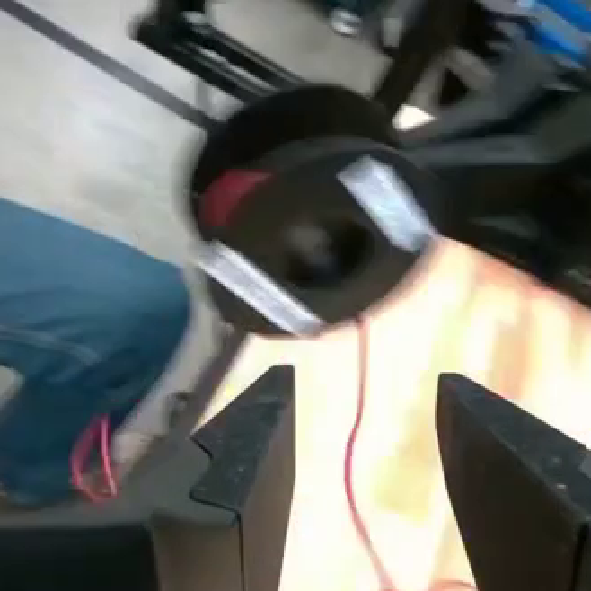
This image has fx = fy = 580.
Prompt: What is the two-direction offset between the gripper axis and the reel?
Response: left 0.4in; up 1.0in

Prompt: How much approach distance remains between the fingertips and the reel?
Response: about 2.0in

